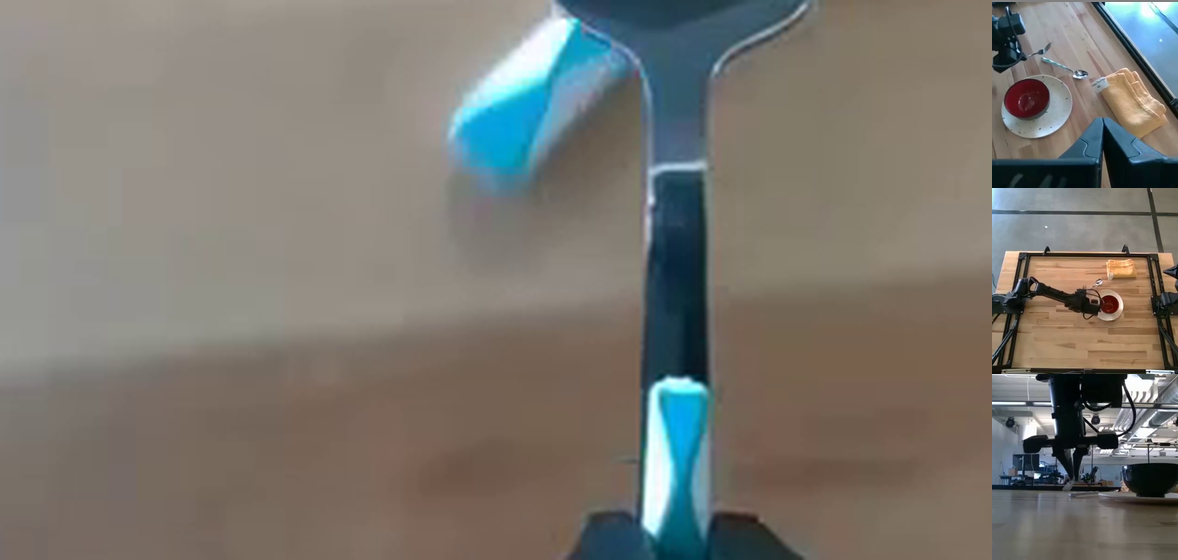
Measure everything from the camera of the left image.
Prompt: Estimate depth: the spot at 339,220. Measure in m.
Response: about 0.155 meters

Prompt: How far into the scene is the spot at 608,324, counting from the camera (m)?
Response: about 0.151 meters

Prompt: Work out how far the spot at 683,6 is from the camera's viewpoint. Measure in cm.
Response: about 10.6 centimeters

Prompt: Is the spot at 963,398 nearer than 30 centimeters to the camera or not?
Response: yep

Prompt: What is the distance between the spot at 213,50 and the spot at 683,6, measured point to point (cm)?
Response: about 7.5 centimeters

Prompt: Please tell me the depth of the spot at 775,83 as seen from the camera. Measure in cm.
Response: about 15.7 centimeters

